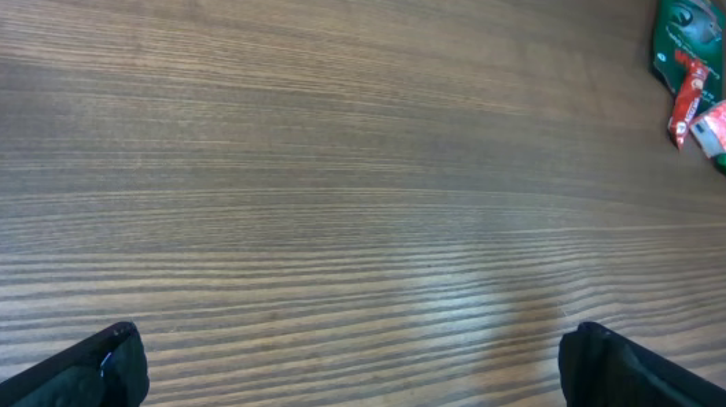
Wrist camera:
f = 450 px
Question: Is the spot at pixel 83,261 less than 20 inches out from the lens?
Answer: Yes.

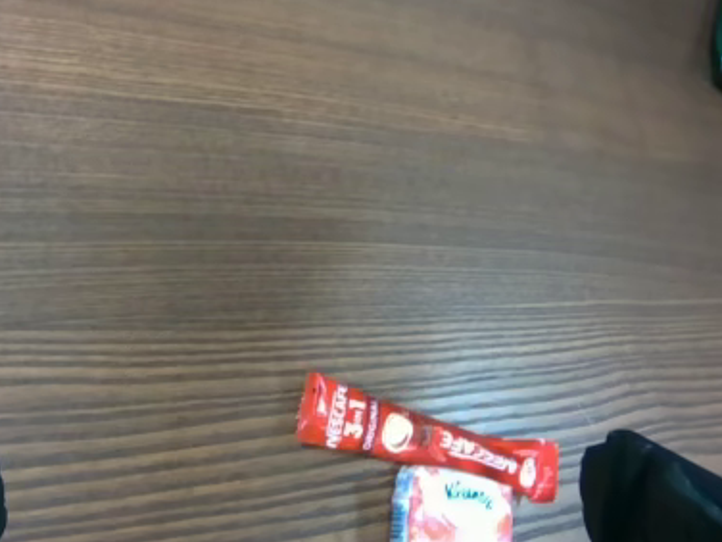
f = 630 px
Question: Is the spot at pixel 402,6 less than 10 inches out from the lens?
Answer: No.

